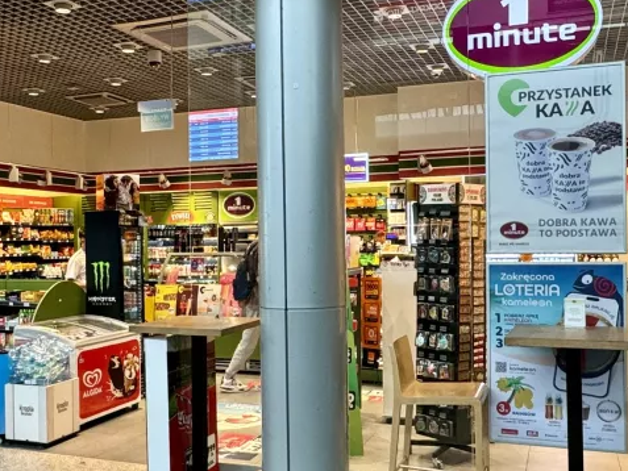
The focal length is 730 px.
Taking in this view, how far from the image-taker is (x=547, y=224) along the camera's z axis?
3.91 meters

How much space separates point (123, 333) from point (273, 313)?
3.18m

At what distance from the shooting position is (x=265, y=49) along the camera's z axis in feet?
12.8

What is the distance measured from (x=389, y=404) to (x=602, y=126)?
3.42 m

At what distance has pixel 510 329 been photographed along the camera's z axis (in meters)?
3.96

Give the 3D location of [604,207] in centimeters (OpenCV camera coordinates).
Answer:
(149, -14, 380)

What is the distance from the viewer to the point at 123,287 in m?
6.86

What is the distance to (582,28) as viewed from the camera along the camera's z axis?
3.99m

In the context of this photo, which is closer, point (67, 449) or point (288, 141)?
point (288, 141)

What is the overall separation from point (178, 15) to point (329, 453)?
4.40 metres

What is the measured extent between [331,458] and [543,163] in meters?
1.92

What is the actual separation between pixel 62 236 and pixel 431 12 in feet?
25.3

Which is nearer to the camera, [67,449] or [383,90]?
[67,449]

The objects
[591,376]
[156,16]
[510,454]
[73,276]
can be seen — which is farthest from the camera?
[73,276]

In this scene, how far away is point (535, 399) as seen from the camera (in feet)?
12.8

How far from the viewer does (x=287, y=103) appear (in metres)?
3.81

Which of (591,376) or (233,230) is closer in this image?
(591,376)

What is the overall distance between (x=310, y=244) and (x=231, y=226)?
19.8 feet

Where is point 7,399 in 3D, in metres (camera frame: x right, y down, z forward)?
(-2.41, 1.29, 5.63)

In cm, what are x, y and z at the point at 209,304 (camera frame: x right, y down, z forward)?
(-108, 71, 747)

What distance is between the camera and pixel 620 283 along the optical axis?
3.79 metres

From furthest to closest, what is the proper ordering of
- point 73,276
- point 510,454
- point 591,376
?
point 73,276, point 510,454, point 591,376

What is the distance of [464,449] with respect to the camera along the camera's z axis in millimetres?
5096
